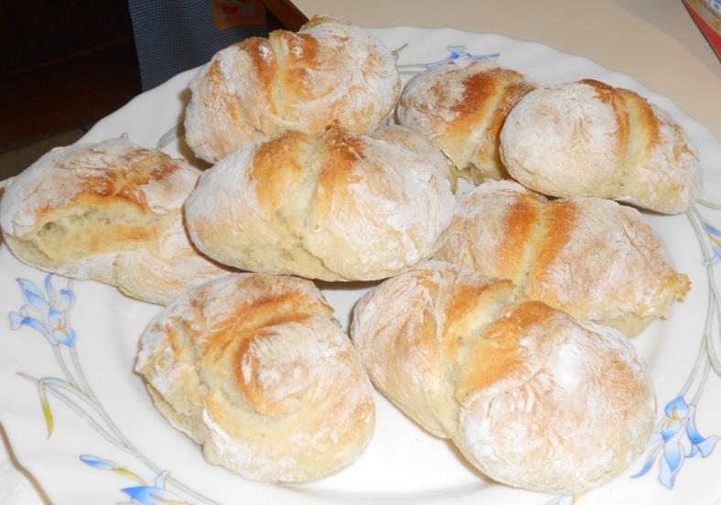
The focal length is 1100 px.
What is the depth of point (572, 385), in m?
0.36
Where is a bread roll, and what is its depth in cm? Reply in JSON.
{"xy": [505, 377], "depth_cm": 36.0}
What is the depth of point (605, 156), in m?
0.41
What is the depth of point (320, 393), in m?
0.37
